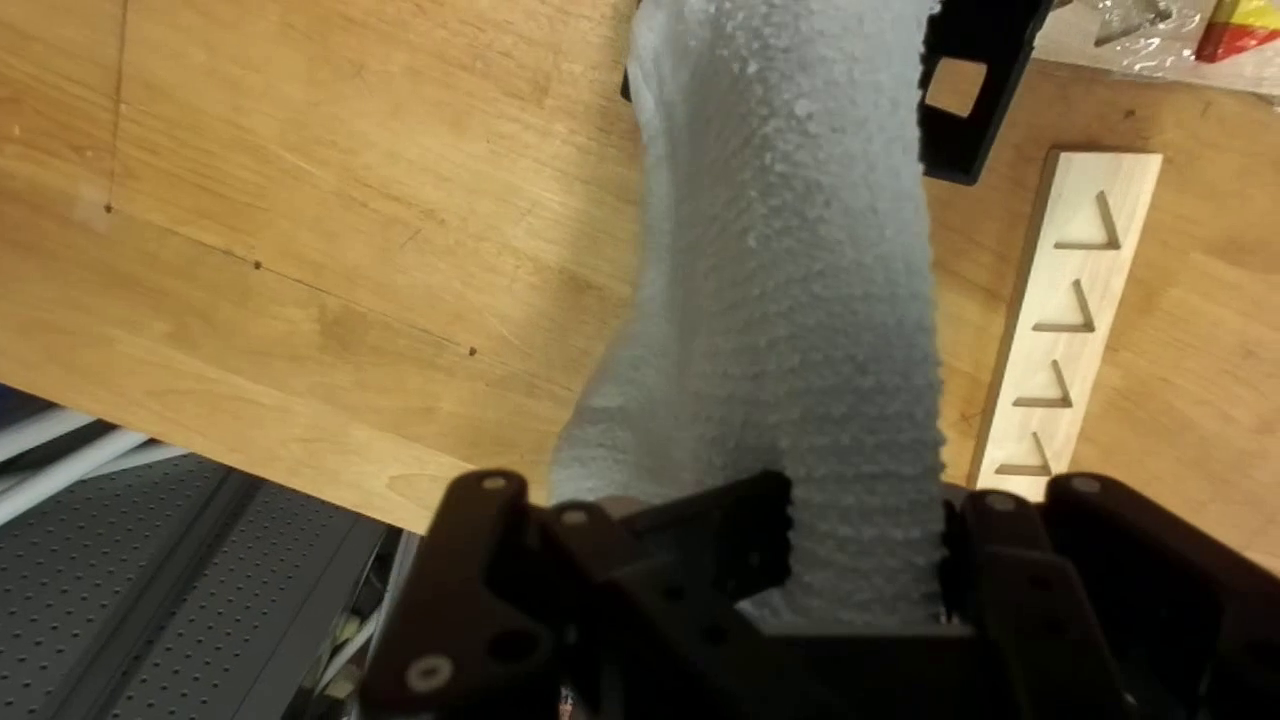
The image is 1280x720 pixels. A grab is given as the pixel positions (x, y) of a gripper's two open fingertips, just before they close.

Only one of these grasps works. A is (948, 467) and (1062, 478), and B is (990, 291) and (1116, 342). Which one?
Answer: B

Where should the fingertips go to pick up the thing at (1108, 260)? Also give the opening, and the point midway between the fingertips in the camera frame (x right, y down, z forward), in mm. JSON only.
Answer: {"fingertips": [[987, 322], [1117, 325]], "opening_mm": 74, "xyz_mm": [238, -24, 428]}

